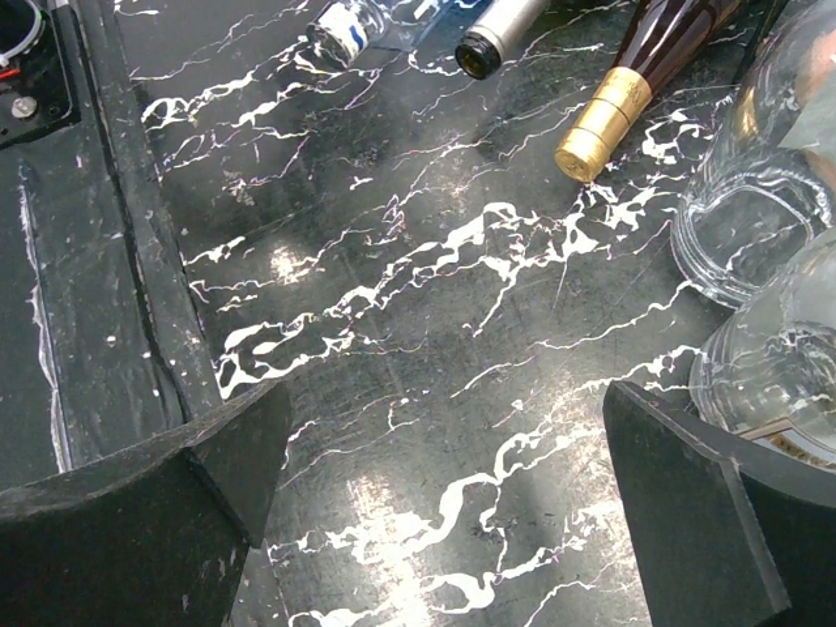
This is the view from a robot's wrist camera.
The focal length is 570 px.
**Question:** In which direction and by how much should the end effector translate sideways to align with the wine bottle at column 674, row 25?
A) 0.134 m to the left
B) 0.134 m to the right
**Answer:** B

**Question:** How far must you still advance to be level with the wine bottle at column 674, row 25?
A) 0.121 m
B) 0.056 m
C) 0.259 m
D) 0.026 m
**Answer:** C

